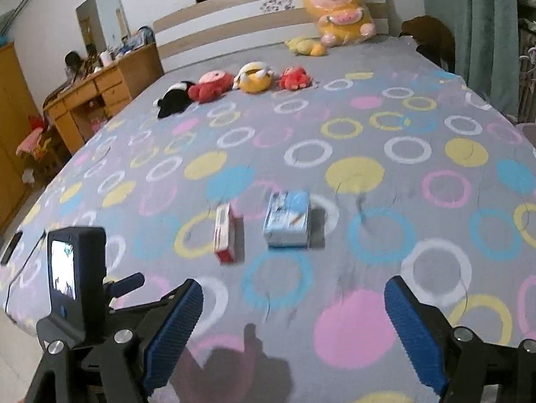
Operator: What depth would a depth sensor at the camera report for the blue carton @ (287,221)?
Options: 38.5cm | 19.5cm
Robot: 38.5cm
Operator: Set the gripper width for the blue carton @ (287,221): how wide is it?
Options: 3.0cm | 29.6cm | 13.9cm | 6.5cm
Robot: 6.5cm
